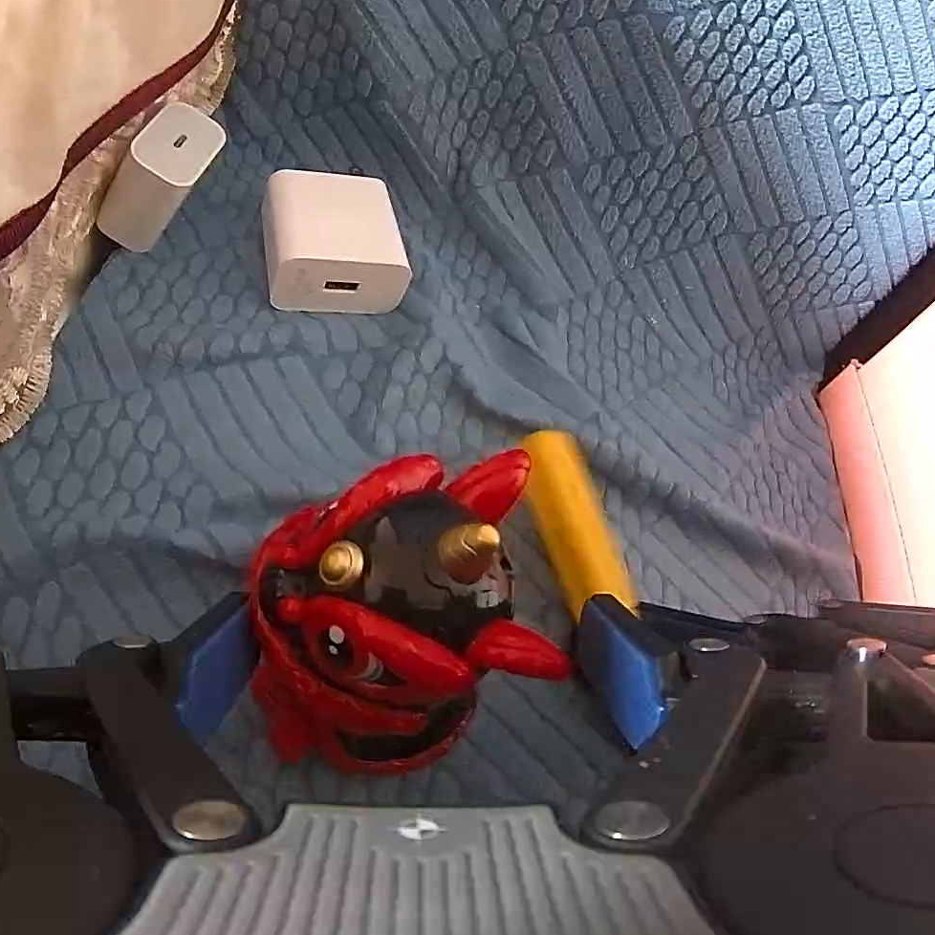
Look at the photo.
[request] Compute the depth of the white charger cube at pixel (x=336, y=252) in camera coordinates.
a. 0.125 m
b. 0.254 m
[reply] b
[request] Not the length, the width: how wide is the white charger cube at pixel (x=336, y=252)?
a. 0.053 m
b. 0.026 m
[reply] a
